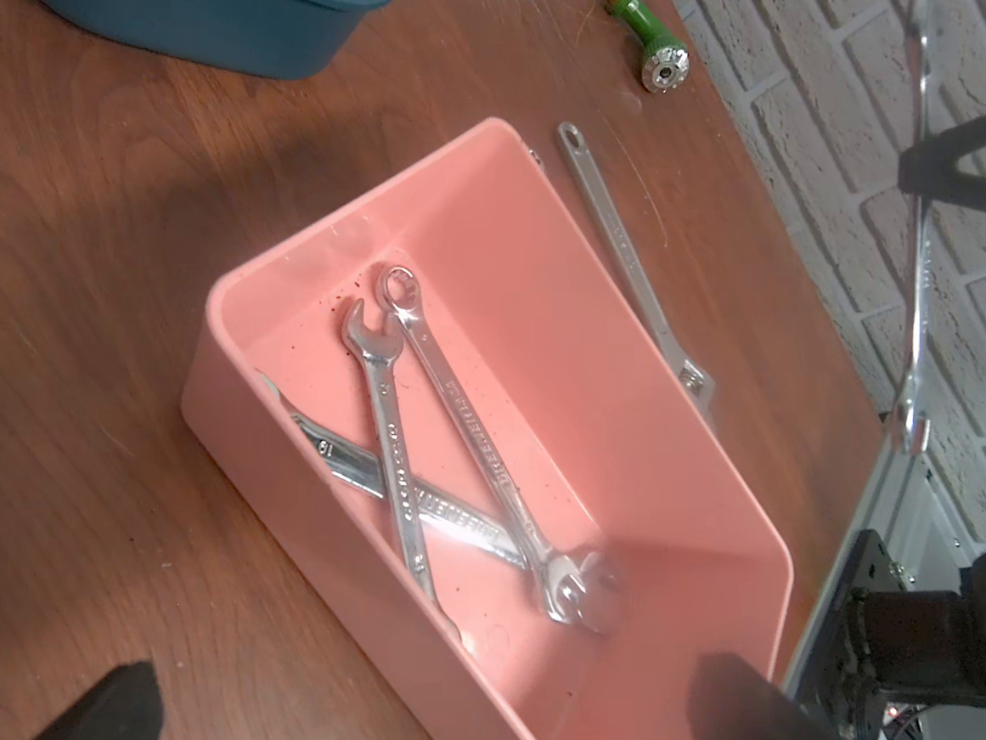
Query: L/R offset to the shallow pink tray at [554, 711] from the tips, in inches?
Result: 2.1 in to the right
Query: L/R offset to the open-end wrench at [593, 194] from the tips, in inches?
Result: 4.3 in to the right
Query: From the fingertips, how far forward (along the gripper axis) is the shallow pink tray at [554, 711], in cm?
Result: ~9.8 cm
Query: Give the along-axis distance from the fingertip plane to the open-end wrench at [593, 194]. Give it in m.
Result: ~0.335 m
